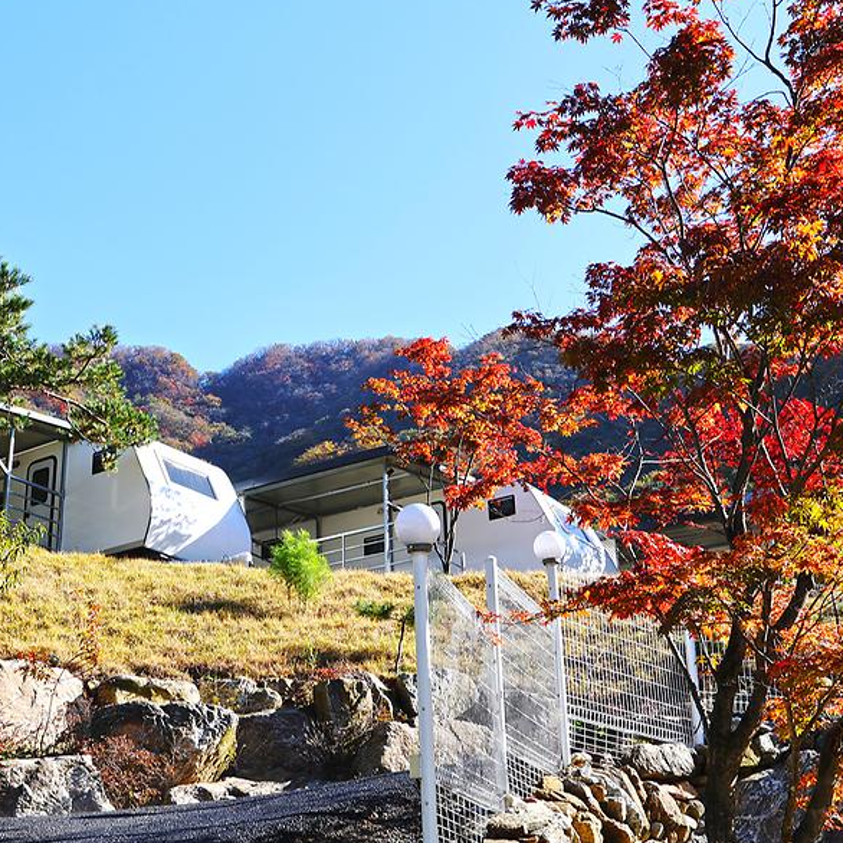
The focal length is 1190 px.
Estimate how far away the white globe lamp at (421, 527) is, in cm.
705.1
